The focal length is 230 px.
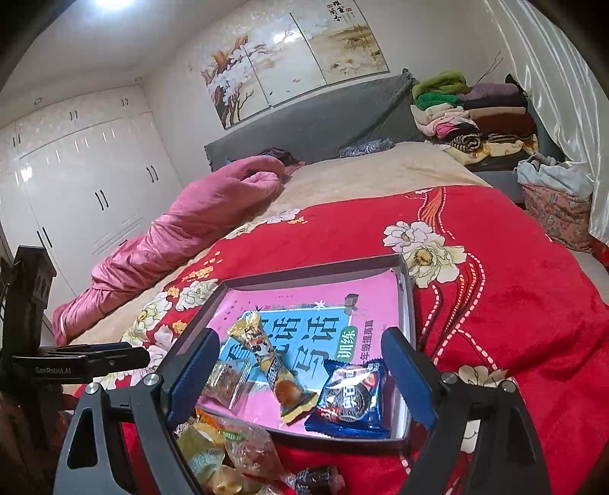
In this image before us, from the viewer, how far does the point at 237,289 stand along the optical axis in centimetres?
40.1

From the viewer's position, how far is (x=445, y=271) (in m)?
0.254

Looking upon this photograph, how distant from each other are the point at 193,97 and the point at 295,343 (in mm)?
3020

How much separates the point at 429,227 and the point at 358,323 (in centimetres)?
24.9

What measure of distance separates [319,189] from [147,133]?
2.819 meters

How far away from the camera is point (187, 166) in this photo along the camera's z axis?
8.257 ft

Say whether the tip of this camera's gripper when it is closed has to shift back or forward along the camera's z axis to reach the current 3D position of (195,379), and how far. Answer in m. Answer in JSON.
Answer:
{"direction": "back", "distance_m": 0.049}

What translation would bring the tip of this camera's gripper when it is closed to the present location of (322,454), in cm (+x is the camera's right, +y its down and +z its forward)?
(1.5, 10.9, 0.8)

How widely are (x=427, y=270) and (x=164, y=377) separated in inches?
11.68

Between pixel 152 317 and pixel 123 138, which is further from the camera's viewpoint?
pixel 123 138

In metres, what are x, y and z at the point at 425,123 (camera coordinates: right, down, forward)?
(0.884, -1.024, 1.266)

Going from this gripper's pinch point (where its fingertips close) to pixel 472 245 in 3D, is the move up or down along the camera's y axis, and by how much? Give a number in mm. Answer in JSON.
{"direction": "up", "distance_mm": 67}

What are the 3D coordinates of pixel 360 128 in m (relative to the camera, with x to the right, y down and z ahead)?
(0.488, -1.149, 1.660)

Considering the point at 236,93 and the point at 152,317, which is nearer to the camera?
the point at 152,317

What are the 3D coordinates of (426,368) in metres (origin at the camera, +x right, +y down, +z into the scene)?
(0.047, 0.039, 0.074)

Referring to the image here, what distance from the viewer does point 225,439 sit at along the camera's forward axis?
0.128m

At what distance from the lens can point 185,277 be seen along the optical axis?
541 mm

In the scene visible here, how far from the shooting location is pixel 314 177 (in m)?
1.186

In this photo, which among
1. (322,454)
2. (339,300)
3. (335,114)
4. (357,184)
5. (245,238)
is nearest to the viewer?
(322,454)

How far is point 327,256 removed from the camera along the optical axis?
1.339 feet

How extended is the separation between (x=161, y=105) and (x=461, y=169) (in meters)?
3.378

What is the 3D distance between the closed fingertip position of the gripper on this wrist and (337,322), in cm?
14.4

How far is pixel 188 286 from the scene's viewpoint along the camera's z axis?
0.476 metres

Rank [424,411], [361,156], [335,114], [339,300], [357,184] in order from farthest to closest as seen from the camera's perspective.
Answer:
[335,114], [361,156], [357,184], [339,300], [424,411]

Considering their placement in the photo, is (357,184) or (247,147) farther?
(247,147)

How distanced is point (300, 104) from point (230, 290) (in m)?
2.056

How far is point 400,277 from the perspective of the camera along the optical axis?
268 mm
